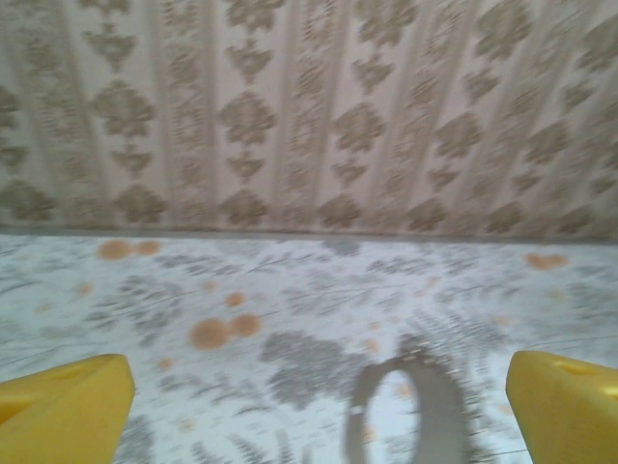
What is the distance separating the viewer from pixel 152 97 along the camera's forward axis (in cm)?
42.7

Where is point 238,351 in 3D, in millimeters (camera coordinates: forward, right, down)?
(397, -77, 125)

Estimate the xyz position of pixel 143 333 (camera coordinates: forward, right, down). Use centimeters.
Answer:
(39.7, -17.9, 10.7)

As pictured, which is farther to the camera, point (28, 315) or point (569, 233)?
point (569, 233)

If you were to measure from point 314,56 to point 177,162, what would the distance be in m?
0.217

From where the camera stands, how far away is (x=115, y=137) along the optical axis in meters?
0.452

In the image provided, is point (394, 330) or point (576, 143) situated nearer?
point (394, 330)

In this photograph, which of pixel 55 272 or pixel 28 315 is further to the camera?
pixel 55 272

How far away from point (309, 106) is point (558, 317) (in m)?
0.429

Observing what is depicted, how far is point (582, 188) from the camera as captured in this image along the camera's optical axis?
603mm

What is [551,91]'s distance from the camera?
48.4cm

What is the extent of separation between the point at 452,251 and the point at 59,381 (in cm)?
56.3

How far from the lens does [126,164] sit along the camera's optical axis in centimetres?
47.7

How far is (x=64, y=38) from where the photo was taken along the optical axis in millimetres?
377

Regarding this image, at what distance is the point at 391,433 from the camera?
35.4 centimetres

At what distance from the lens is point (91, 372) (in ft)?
0.262

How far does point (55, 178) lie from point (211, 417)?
361 millimetres

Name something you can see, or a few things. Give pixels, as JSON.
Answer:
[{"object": "keyring", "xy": [447, 416]}]
